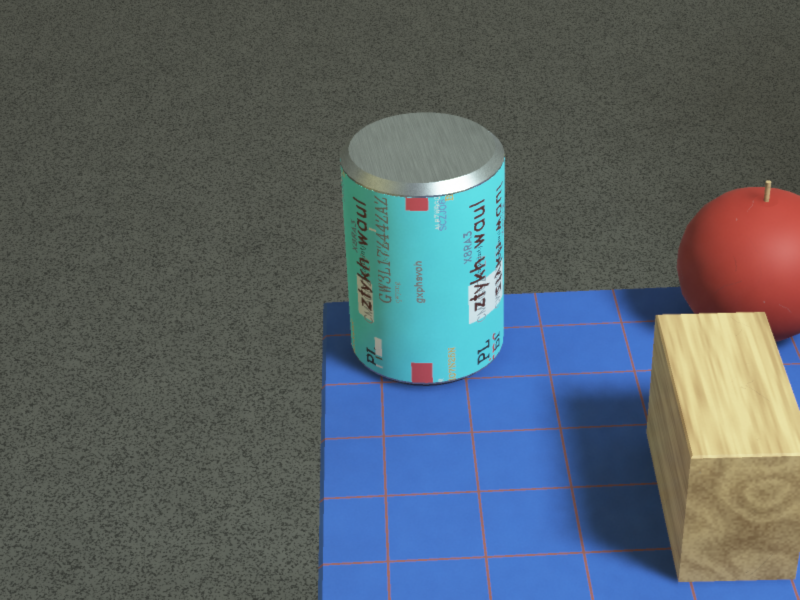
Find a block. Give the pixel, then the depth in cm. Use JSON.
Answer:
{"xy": [725, 447], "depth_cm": 56.4}

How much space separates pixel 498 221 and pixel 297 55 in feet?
8.192

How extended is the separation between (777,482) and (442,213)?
0.603 feet

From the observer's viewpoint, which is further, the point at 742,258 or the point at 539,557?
the point at 742,258

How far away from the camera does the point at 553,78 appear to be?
117.71 inches

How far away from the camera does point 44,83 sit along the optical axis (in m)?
3.046

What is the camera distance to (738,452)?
0.562 metres

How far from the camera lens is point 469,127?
2.255 ft

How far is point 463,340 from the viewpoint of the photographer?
2.276 feet

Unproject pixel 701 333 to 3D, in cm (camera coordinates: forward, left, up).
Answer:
(62.5, -12.5, -1.4)

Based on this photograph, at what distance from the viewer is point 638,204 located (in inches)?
101.55

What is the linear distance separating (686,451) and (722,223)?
0.534 feet

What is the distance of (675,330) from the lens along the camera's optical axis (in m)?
0.627

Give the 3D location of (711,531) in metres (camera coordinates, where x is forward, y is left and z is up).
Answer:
(0.582, -0.121, -0.090)

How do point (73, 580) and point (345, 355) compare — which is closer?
point (345, 355)

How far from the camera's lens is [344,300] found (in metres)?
2.367

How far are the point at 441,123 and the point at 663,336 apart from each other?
0.487ft

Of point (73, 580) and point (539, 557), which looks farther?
point (73, 580)
